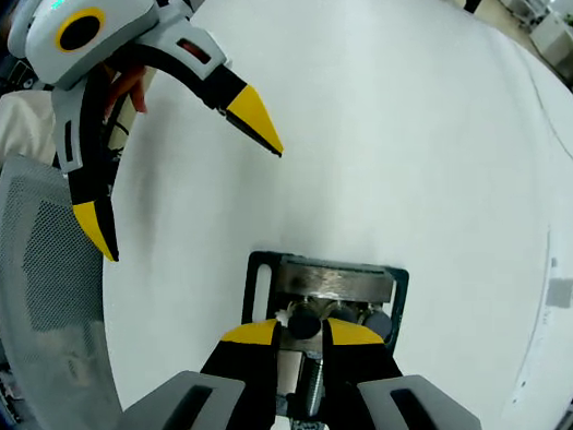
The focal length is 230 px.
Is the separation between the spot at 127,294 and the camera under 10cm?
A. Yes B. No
B.
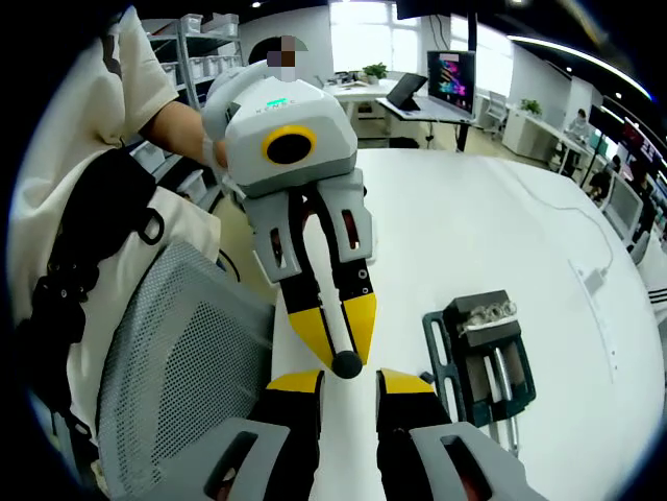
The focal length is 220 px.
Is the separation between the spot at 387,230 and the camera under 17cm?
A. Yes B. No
B.
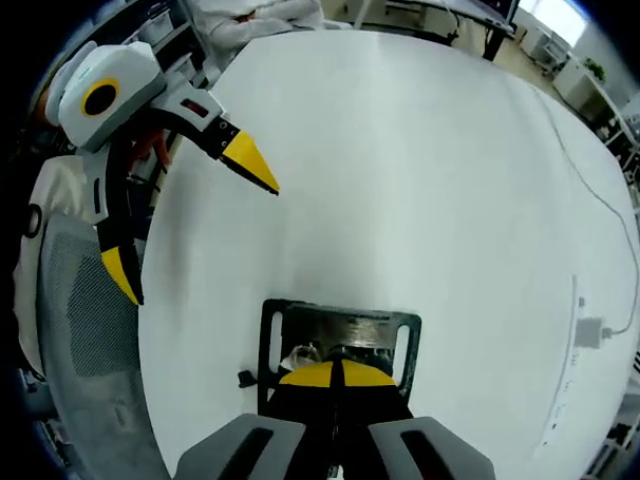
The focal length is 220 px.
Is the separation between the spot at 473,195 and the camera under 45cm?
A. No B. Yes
B.
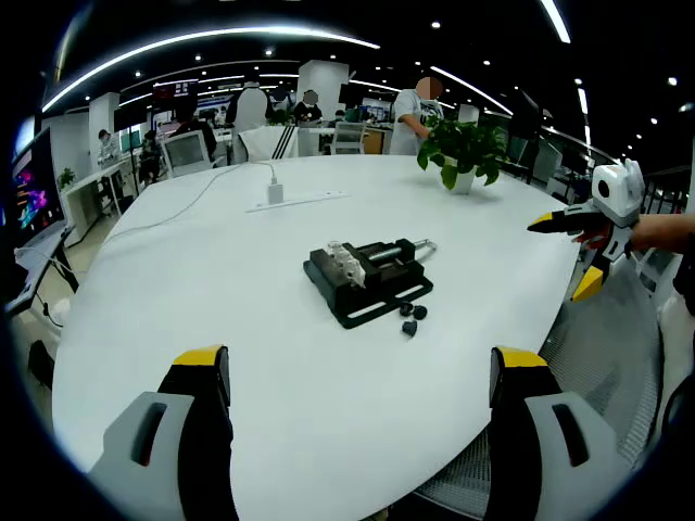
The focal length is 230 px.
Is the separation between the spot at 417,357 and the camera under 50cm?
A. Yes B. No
A.
